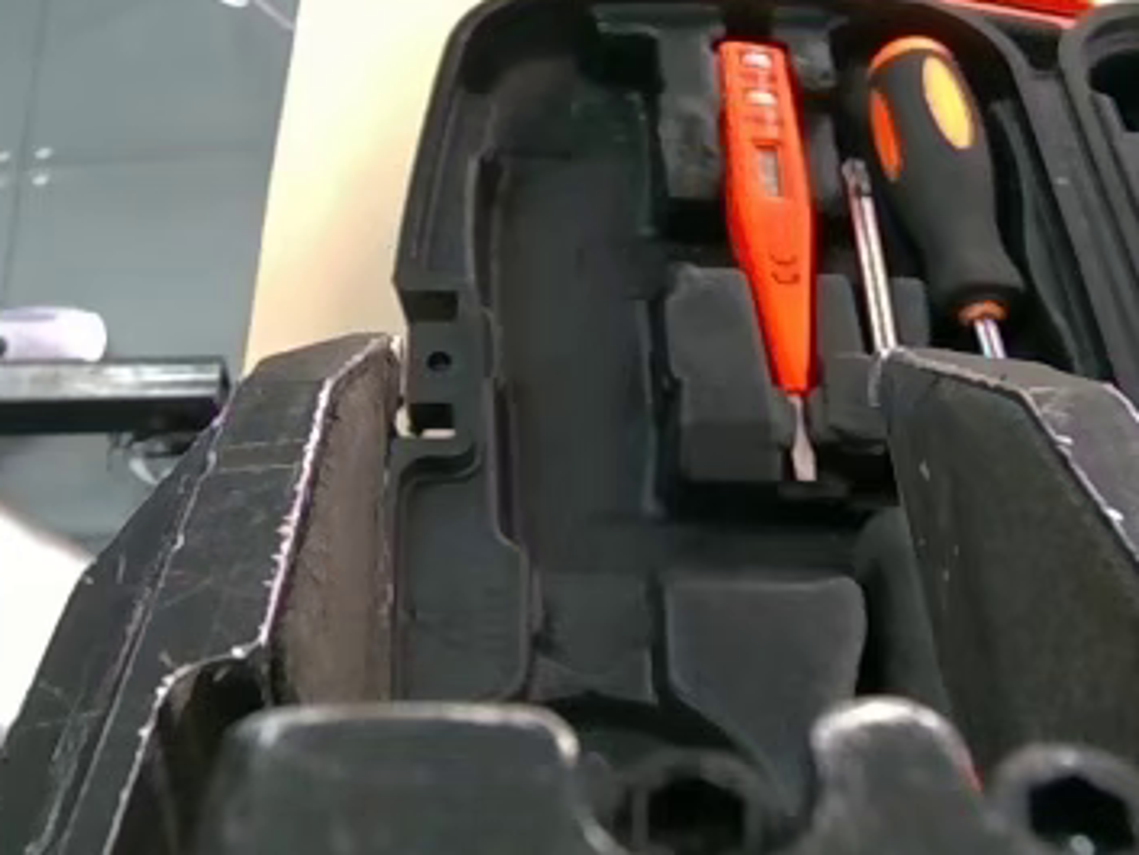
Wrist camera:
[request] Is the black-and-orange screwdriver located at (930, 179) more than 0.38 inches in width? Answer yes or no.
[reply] yes
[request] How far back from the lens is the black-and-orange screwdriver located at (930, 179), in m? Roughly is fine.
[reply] around 0.28 meters
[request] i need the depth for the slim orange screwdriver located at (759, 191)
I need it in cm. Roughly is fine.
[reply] around 28 centimeters
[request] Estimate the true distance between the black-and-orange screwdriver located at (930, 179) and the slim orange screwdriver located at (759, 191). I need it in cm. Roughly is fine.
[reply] around 4 centimeters
